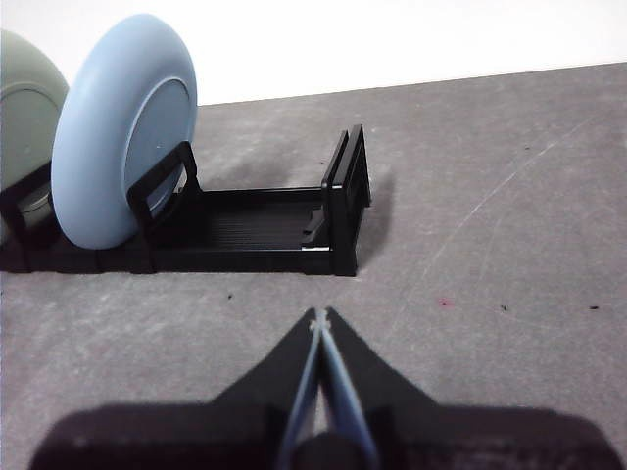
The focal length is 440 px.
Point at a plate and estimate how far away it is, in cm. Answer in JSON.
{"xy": [129, 108], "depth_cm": 30.9}
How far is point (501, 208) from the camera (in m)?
0.386
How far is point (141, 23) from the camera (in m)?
0.318
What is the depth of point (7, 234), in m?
0.402
